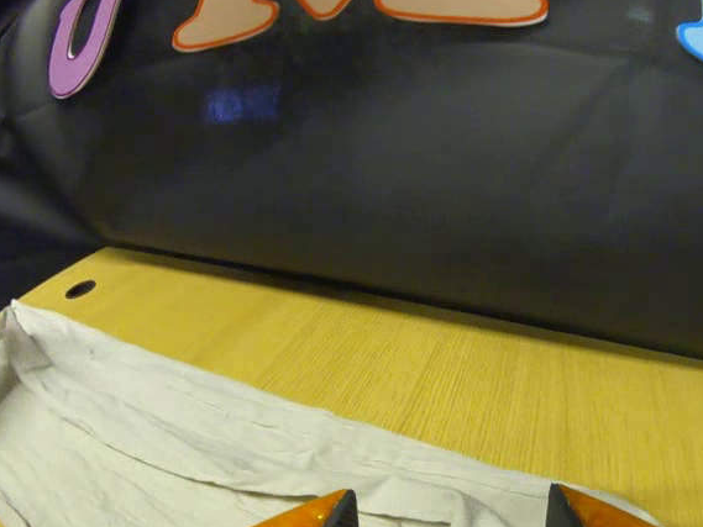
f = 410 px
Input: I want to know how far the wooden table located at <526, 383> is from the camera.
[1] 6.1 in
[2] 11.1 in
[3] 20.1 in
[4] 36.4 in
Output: [2] 11.1 in
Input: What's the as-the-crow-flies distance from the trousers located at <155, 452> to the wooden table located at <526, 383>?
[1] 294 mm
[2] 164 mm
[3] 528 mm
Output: [1] 294 mm
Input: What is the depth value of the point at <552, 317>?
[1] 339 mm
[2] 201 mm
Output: [1] 339 mm
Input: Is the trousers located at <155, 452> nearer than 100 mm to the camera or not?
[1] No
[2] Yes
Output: [1] No
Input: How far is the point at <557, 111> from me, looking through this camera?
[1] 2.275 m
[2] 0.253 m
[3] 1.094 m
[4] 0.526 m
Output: [2] 0.253 m
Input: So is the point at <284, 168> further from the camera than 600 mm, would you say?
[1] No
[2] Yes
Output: [1] No
